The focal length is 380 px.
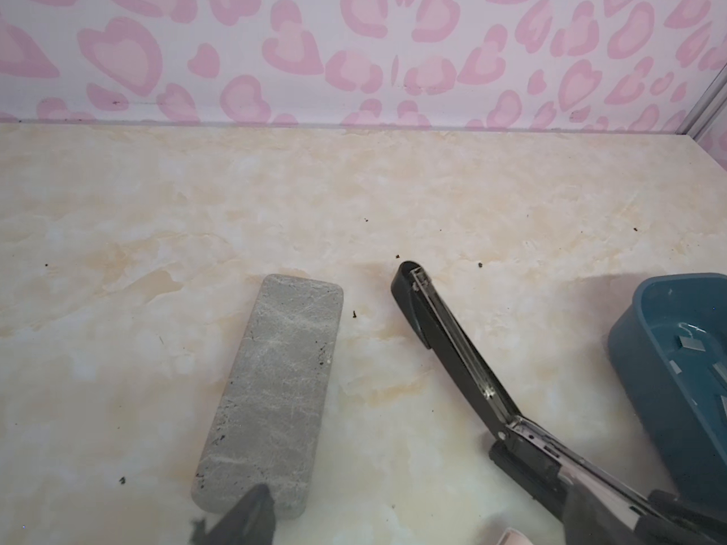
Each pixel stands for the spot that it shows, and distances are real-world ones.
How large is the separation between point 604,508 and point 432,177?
439mm

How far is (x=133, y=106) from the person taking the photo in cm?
49.9

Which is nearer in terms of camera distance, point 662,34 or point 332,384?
point 332,384

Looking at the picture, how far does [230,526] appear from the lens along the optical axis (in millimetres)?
81

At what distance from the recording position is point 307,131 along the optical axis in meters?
0.509

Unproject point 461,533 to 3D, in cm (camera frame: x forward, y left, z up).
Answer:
(24.8, -6.8, -16.9)

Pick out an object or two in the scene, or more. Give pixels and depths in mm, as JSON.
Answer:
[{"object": "grey speckled block", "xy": [270, 391], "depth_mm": 264}]

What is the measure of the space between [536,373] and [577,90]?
0.480 meters

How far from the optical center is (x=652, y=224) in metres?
0.471

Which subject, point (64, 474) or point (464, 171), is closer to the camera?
point (64, 474)

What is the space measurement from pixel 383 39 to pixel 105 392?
0.450 metres

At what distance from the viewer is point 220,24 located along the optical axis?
451 mm

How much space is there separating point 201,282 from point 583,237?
42.4 cm

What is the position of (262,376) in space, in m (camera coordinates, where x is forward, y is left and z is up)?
(0.270, 0.067, -0.067)

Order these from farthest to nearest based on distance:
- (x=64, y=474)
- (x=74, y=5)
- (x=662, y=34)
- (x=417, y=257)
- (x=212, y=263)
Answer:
(x=662, y=34)
(x=74, y=5)
(x=417, y=257)
(x=212, y=263)
(x=64, y=474)

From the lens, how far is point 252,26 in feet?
1.498

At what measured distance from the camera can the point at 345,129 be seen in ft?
1.713

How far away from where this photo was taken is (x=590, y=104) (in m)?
0.601
